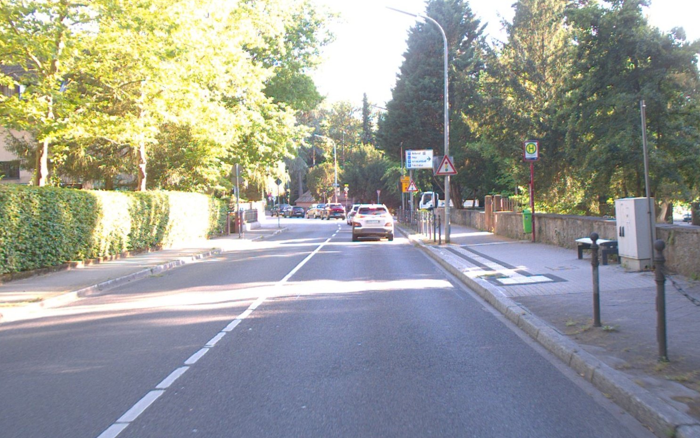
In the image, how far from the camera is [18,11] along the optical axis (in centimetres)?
1943

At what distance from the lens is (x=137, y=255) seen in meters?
25.1

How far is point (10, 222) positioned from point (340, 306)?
8.01 metres

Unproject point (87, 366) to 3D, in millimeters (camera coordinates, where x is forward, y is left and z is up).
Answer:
(7860, 2650, -1418)

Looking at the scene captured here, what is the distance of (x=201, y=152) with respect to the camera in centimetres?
3809

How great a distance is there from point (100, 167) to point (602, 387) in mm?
32339

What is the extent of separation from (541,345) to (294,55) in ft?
140

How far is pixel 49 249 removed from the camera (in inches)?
712

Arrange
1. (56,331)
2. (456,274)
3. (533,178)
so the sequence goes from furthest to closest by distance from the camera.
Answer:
1. (533,178)
2. (456,274)
3. (56,331)

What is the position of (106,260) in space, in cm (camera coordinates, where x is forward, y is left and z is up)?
(2216, 694, -111)

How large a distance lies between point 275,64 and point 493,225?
22.5 m

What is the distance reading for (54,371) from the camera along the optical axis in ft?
25.3

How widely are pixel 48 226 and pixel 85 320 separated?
23.3 ft

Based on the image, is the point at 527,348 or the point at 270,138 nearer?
the point at 527,348

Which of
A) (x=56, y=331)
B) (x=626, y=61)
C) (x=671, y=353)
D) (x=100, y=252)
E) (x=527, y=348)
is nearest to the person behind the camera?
(x=671, y=353)

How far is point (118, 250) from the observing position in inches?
917

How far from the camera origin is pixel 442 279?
650 inches

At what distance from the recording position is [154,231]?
26.9m

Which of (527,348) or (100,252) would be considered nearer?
(527,348)

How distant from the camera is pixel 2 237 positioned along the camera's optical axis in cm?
1560

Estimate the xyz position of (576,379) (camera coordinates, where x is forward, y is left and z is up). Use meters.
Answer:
(7.01, -2.10, -1.42)

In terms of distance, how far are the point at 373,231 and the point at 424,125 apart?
981 inches

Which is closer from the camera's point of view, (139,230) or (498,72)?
(139,230)
